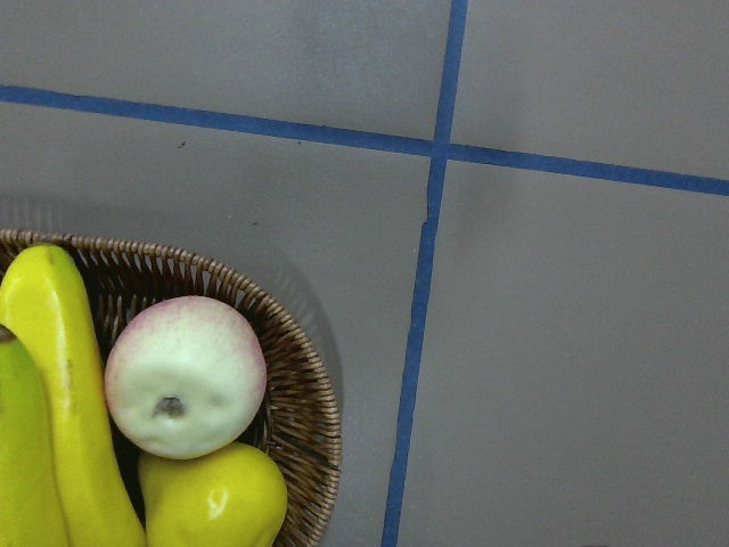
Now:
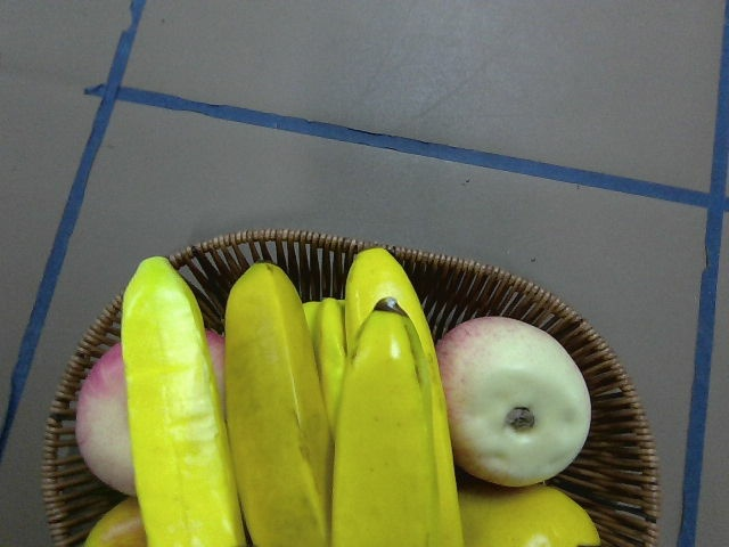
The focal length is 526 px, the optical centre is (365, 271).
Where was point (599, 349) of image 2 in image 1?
[283, 321]
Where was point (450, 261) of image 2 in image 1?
[130, 246]
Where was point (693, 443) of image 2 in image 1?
[408, 385]
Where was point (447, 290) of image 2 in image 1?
[144, 270]
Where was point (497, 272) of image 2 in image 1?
[178, 254]
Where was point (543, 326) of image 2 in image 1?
[234, 301]
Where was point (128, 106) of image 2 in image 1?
out of view
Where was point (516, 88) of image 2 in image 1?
[229, 32]
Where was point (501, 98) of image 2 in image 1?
[213, 46]
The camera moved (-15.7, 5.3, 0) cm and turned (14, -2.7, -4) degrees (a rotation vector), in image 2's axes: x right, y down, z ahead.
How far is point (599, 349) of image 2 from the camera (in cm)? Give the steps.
Same point in image 1: (283, 321)
Lens distortion: small
Corrected for the turn = (283, 321) rotated by (-14, 2.7, 4) degrees = (297, 450)
Shift in x = 297 - 599 = -302 px
Pixels from centre = 297 - 365 = -68 px
Depth = (focal length * move right - pixels from centre * move ahead) / shift = (526 * (-15.7) - (-68) * 0) / (-302) = (-8258.2 - 0) / (-302) = -8258.2 / (-302) = 27.3 cm
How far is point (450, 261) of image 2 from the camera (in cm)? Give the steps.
Same point in image 1: (130, 246)
Lens distortion: small
Corrected for the turn = (130, 246) rotated by (-14, 2.7, 4) degrees = (154, 359)
Shift in x = 154 - 450 = -296 px
Pixels from centre = 154 - 365 = -211 px
Depth = (focal length * move right - pixels from centre * move ahead) / shift = (526 * (-15.7) - (-211) * 0) / (-296) = (-8258.2 - 0) / (-296) = -8258.2 / (-296) = 27.9 cm
